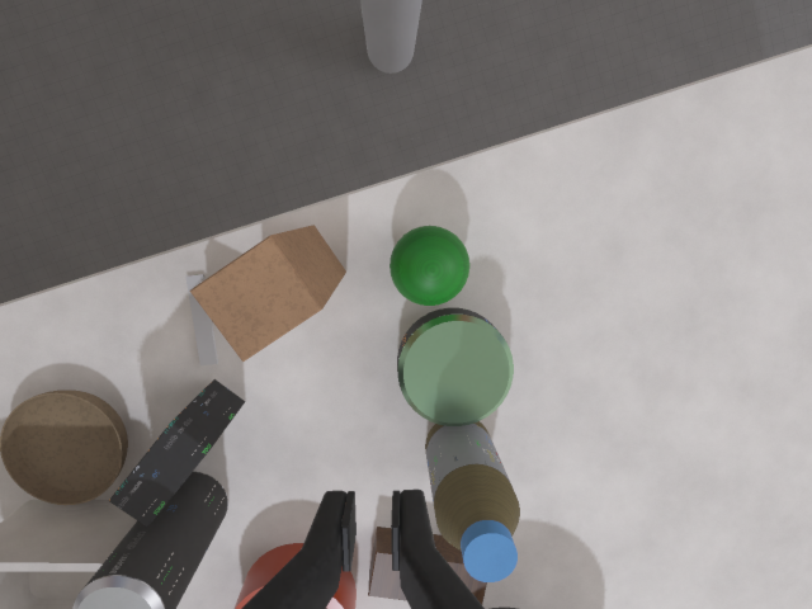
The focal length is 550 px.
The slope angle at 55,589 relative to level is 0°.
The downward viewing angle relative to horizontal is 80°.
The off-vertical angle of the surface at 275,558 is 0°.
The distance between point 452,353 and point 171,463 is 19.8 cm.
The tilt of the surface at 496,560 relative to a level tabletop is 0°.
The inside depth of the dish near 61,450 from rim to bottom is 1.5 cm.
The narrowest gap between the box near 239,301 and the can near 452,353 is 6.4 cm.
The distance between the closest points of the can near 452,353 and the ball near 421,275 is 0.9 cm.
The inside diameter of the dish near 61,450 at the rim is 8.8 cm.
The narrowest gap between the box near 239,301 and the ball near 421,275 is 3.3 cm.
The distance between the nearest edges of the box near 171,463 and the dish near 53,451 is 2.3 cm.
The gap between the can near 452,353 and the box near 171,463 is 12.2 cm.
